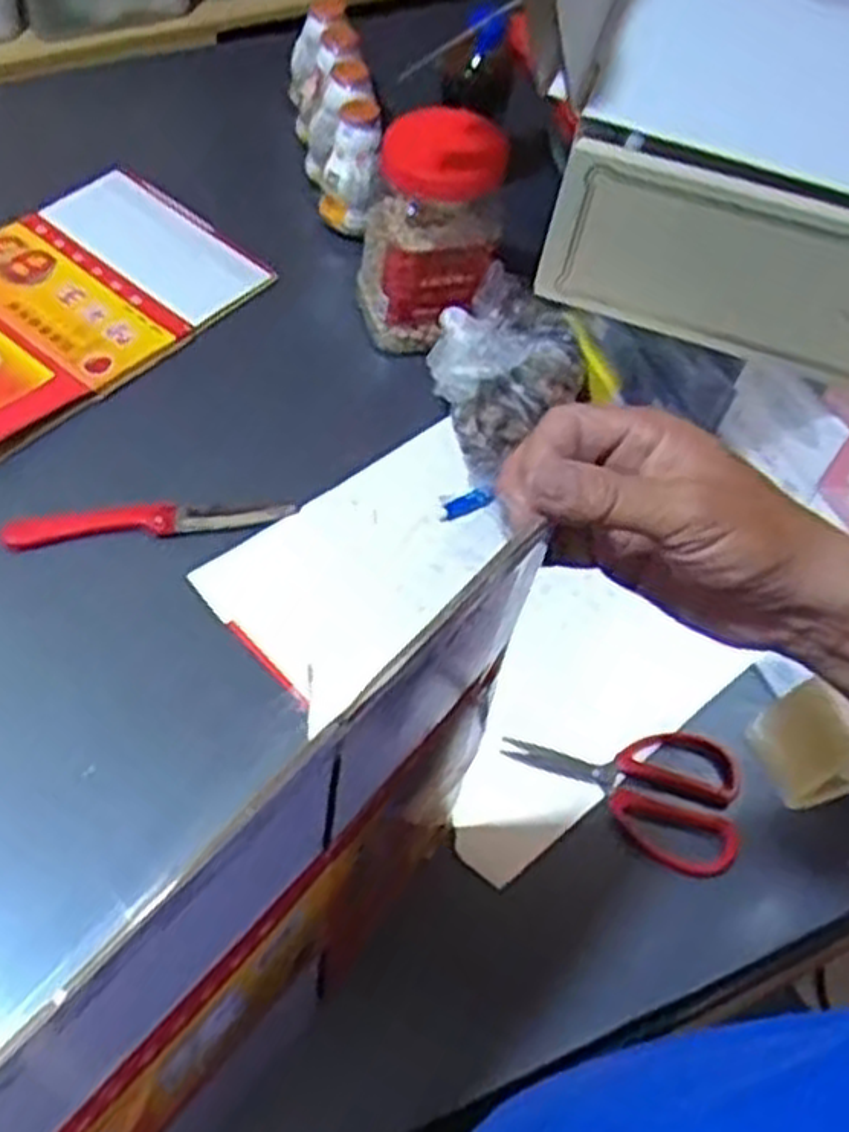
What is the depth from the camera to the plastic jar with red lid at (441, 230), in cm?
84.8
